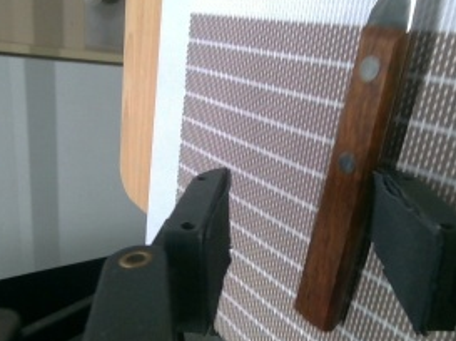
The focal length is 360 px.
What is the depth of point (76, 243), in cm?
117.3
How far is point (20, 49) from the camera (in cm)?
96.7
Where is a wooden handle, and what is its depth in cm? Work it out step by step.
Position in the image: (338, 239)
Edges: (317, 327), (390, 29)
Span in the image = √((390 - 317)² + (327 - 29)²) = 307 px
Physical span ≈ 9.7 cm
Distance = focal length · physical span / span in the image = 360 · 9.7 / 307 = 11.4 cm
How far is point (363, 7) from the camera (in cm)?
11.0
